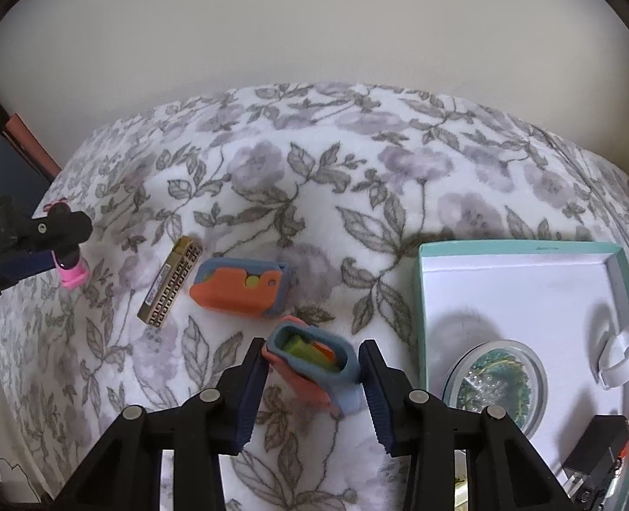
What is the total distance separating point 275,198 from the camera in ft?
0.763

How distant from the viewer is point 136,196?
0.287 meters

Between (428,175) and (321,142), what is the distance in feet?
0.359

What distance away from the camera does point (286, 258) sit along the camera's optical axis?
0.662 ft

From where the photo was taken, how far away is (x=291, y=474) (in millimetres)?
129

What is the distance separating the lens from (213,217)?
23.7cm

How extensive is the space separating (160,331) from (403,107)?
0.343 metres

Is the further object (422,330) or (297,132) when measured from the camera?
(297,132)

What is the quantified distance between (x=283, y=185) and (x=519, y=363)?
0.751 feet

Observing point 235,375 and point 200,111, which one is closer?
point 235,375

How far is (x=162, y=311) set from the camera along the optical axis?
19.1 cm

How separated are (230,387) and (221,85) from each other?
1.544 feet

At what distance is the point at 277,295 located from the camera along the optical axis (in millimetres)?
169

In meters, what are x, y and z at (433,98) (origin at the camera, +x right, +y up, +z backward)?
(0.150, 0.202, -0.275)

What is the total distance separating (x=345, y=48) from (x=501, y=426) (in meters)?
0.399

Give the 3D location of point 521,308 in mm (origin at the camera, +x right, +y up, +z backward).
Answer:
(151, -35, -149)

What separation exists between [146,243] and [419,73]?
387mm

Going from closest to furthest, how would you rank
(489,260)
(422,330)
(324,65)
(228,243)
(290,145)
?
(422,330) < (489,260) < (228,243) < (290,145) < (324,65)

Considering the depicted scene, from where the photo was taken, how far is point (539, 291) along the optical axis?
15.0cm

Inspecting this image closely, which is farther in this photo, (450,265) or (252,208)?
(252,208)

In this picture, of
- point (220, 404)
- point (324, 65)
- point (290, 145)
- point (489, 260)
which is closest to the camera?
point (220, 404)

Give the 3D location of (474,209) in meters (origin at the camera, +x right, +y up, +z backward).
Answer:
(0.134, 0.041, -0.194)

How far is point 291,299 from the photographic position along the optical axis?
0.612 ft
